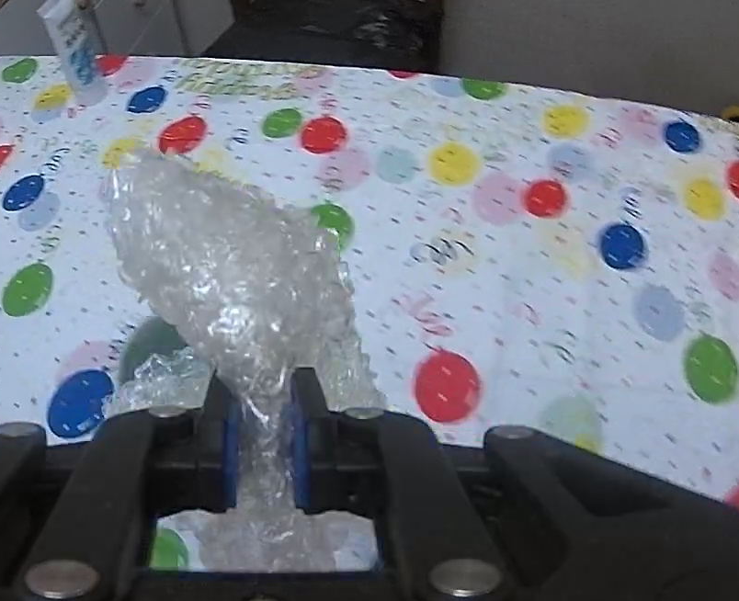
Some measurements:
What is the depth value of the table at (557, 239)? (Unit: cm) A rough figure will do. Number only.
49
What's the camera's distance to the bubble wrap at (231, 258)? (Unit: cm) A rough figure will do. Number only.
14
What's the depth of the spot at pixel (734, 204) in this frame? (Unit: cm) A rough figure will do. Number only.
50
Is the spot at pixel (596, 530) further back in the scene than the spot at pixel (309, 12)?
No.
Judge whether the spot at pixel (641, 422) lies more than 90 cm away from the camera.
No.
How far away from the viewer does the spot at pixel (468, 108) sit? (Unit: cm) A rough figure will do. Number only.
58
how far away is the spot at pixel (676, 99) from the camera in this shot
(Unit: cm) A rough figure will do. Number only.
130
